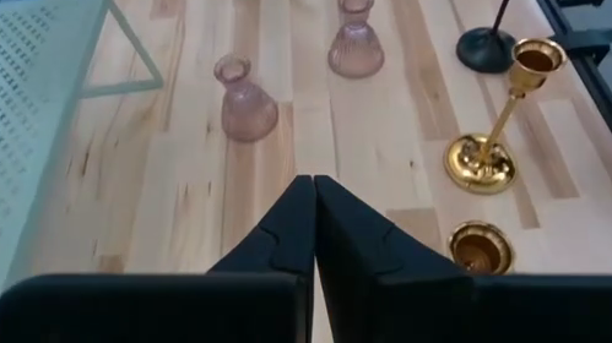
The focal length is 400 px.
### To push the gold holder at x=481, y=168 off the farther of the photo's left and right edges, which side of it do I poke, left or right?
right

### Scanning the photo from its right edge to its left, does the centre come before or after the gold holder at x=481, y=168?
after

